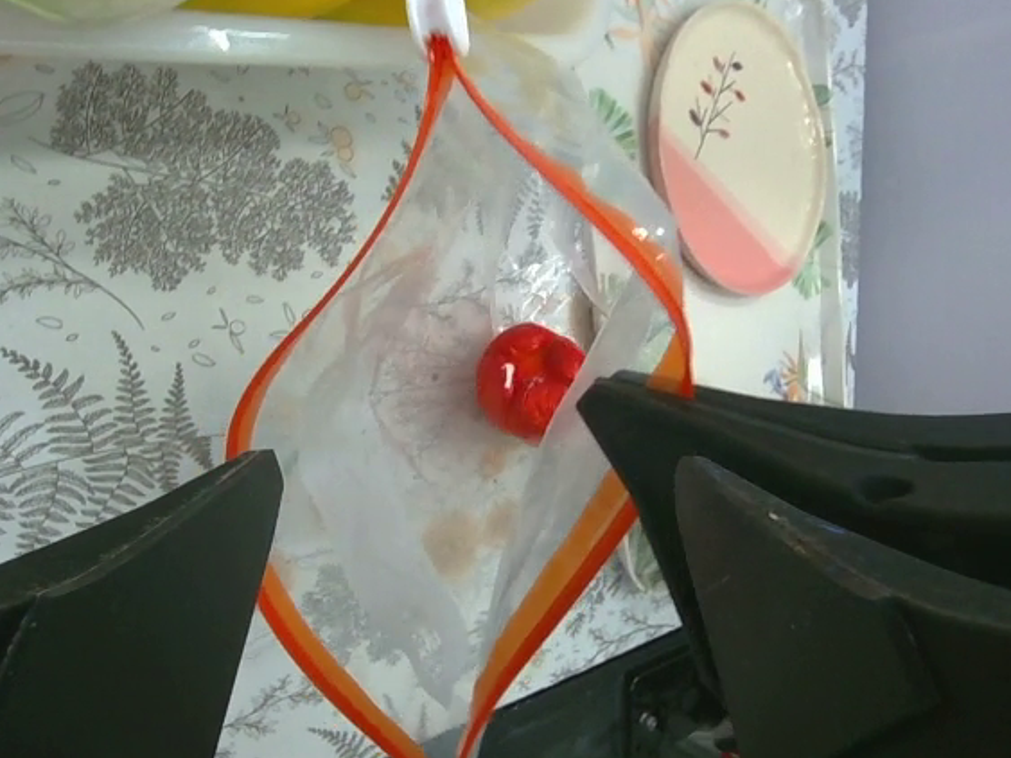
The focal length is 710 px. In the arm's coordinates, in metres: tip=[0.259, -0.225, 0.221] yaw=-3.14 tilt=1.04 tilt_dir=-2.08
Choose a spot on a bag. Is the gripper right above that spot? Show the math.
Bag: pixel (465, 532)
Where the gripper would land: (179, 415)
Error right in the picture ≈ 0.156 m
Error up in the picture ≈ -0.072 m
Picture right, in the arm's axes = (cos(yaw), sin(yaw)) = (cos(-3.14), sin(-3.14)) = (-1.000, -0.002)
Picture up, in the arm's axes = (-sin(yaw), cos(yaw)) = (0.002, -1.000)
Move = error right * picture right + error up * picture up = 0.156 * (-1.000, -0.002) + (-0.072) * (0.002, -1.000) = (-0.156, 0.072) m
Target = tip + move = (0.259, -0.225) + (-0.156, 0.072) = (0.103, -0.153) m
Distance to move = sqrt((-0.156)^2 + 0.072^2) = 0.172 m
Lined up (within 0.02 m)? 0.172 >= 0.02, so no
